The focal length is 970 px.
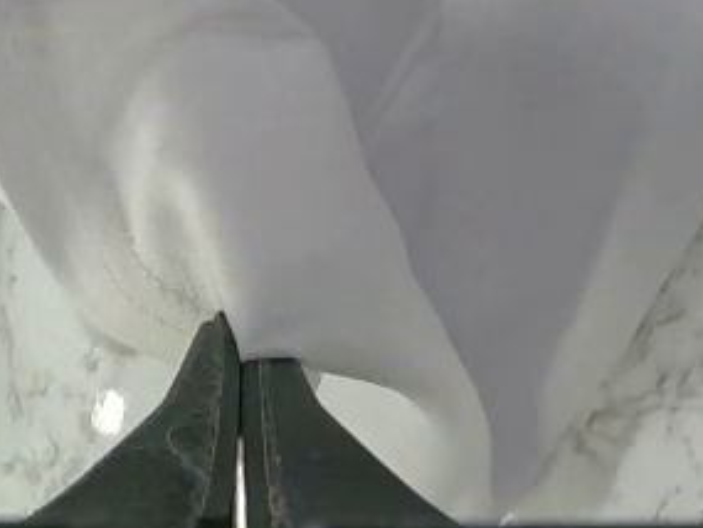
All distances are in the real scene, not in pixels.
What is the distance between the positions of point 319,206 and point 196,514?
78 mm

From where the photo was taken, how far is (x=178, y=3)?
17.1cm

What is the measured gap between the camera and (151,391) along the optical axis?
350mm

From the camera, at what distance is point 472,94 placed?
0.217 meters

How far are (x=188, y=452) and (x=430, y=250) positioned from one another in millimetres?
140

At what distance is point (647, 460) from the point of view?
220 mm

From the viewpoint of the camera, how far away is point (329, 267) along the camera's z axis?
14.3 cm

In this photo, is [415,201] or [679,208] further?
[415,201]

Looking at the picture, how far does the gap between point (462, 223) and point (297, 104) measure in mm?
69

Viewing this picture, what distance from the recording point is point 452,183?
221 millimetres

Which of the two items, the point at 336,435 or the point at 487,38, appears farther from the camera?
the point at 487,38

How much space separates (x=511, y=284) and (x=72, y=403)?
0.786 ft

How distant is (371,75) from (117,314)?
111 mm

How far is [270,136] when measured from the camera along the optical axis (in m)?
0.154

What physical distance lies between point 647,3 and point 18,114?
11.6cm

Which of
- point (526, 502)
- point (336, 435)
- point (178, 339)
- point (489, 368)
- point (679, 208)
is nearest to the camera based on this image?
point (336, 435)

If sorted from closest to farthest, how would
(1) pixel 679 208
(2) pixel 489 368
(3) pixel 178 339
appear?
(3) pixel 178 339 → (1) pixel 679 208 → (2) pixel 489 368

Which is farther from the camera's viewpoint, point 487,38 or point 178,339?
point 487,38

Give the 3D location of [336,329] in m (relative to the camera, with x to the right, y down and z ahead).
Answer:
(-0.002, 0.009, 0.137)

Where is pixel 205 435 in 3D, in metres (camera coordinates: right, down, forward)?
(-0.015, 0.017, 0.098)

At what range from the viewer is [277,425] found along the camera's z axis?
101mm

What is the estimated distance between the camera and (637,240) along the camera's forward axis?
0.646 ft

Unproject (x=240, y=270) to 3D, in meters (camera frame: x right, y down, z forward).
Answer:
(-0.016, 0.001, 0.135)
